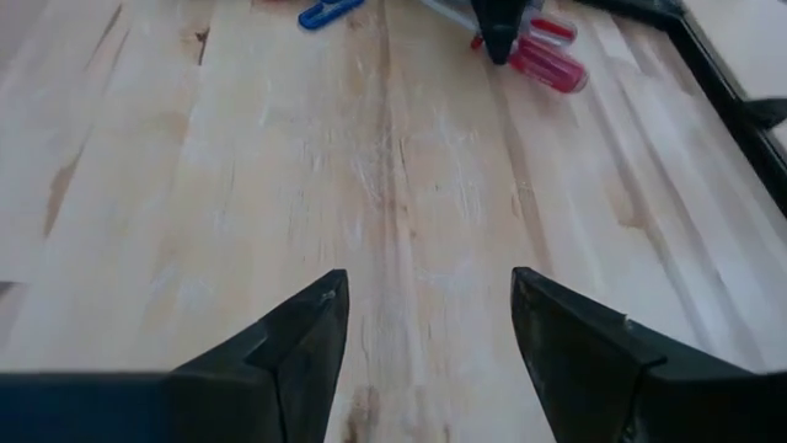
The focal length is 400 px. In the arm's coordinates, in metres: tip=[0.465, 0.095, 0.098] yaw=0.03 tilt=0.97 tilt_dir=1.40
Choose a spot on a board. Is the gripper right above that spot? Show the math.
Board: at (241, 153)
Where the gripper would land: (353, 370)
Error right in the image ≈ -0.074 m
Error up in the image ≈ 0.114 m
Image right, in the arm's axes = (cos(yaw), sin(yaw)) = (cos(0.03), sin(0.03)) = (1.000, 0.030)
Image up, in the arm's axes = (-sin(yaw), cos(yaw)) = (-0.030, 1.000)
Move = error right * image right + error up * image up = -0.074 * (1.000, 0.030) + 0.114 * (-0.030, 1.000) = (-0.077, 0.112) m
New position = tip + move = (0.465, 0.095) + (-0.077, 0.112) = (0.388, 0.207) m
Distance to move = sqrt((-0.077)^2 + 0.112^2) = 0.136 m
Lined up (within 0.02 m)? 0.136 >= 0.02, so no
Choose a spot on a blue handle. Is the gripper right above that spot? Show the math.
Blue handle: at (312, 19)
Where the gripper would land: (353, 370)
Error right in the image ≈ -0.050 m
Error up in the image ≈ 0.251 m
Image right, in the arm's axes = (cos(yaw), sin(yaw)) = (cos(0.03), sin(0.03)) = (1.000, 0.030)
Image up, in the arm's axes = (-sin(yaw), cos(yaw)) = (-0.030, 1.000)
Move = error right * image right + error up * image up = -0.050 * (1.000, 0.030) + 0.251 * (-0.030, 1.000) = (-0.058, 0.249) m
New position = tip + move = (0.465, 0.095) + (-0.058, 0.249) = (0.407, 0.344) m
Distance to move = sqrt((-0.058)^2 + 0.249^2) = 0.256 m
Lined up (within 0.02 m)? 0.256 >= 0.02, so no
